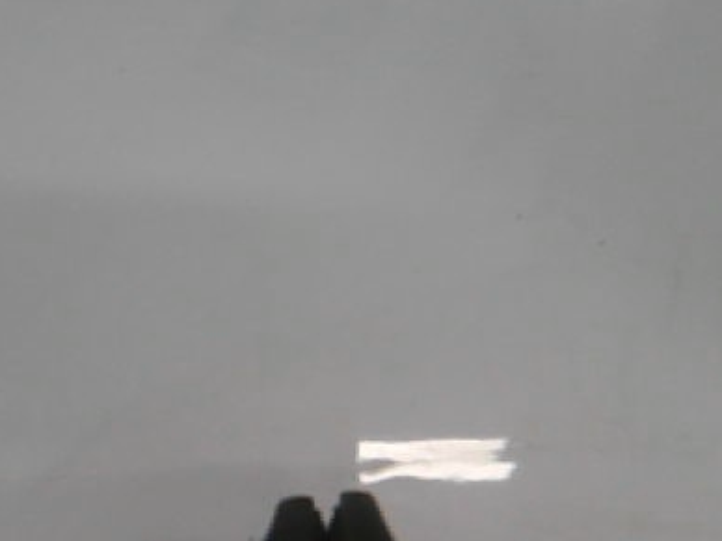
camera range to the spot at [620, 469]	153 millimeters.
the spot at [655, 316] depth from viewpoint	156 millimeters.
the spot at [8, 322] distance from lens	150 millimeters.
the spot at [8, 322]–the spot at [19, 463] distance	23 millimeters.
the spot at [659, 430] depth	154 millimeters.
estimated depth of the spot at [361, 32]	159 millimeters.
